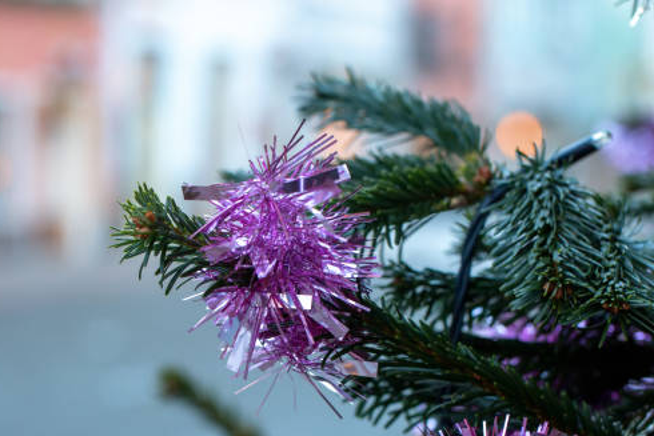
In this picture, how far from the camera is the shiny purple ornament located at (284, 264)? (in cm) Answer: 54.8 cm.
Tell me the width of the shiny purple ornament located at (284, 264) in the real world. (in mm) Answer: 89 mm.
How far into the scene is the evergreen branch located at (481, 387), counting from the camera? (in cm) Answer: 58.8 cm.
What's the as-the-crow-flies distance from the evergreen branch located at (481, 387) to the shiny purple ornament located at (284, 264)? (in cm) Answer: 10.2 cm.
